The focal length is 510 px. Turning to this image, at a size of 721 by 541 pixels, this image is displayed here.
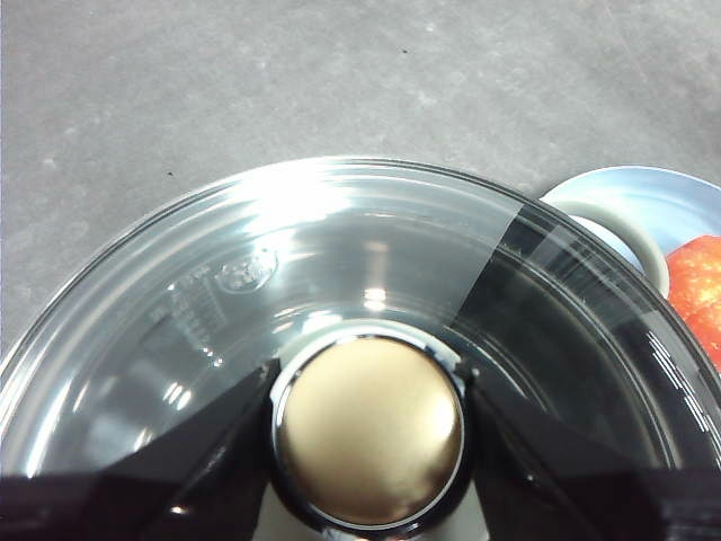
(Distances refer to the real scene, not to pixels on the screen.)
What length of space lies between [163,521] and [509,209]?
16.5cm

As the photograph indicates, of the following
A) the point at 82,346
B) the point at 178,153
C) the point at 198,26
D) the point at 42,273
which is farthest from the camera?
the point at 198,26

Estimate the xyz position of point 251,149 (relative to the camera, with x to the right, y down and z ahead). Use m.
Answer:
(-0.090, -0.094, 0.394)

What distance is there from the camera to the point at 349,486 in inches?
3.83

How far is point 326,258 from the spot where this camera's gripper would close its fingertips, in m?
0.087

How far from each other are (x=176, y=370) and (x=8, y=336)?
18.5 centimetres

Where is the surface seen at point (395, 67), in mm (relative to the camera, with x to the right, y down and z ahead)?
(23, -177, 445)

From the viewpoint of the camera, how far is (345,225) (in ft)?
0.681

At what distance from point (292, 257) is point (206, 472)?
13.4cm

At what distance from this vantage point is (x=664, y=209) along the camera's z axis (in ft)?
1.214

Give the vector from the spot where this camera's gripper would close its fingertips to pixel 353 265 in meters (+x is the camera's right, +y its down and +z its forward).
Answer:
(-0.007, -0.029, 0.080)

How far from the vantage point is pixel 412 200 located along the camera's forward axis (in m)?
0.205

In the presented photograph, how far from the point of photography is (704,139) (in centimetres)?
41.7

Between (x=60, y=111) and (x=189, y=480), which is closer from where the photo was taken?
(x=189, y=480)

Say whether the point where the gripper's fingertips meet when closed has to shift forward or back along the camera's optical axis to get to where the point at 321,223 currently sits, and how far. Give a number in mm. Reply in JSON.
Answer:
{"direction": "forward", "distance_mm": 74}

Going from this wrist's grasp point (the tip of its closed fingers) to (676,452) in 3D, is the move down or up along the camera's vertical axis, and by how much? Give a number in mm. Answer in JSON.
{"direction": "down", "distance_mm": 32}

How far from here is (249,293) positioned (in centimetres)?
21.0

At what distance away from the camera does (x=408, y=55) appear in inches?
17.80

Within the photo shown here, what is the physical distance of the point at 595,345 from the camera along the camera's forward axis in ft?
0.607

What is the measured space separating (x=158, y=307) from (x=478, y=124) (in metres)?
0.307

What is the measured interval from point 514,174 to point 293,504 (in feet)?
1.120

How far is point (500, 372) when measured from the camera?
19.9cm

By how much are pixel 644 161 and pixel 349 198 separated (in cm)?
30.4

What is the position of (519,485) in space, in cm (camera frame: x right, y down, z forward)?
(2.6, 3.6, 8.8)

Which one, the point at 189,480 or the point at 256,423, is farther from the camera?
the point at 256,423

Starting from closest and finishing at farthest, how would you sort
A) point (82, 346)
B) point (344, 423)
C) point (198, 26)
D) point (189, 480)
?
point (189, 480)
point (344, 423)
point (82, 346)
point (198, 26)
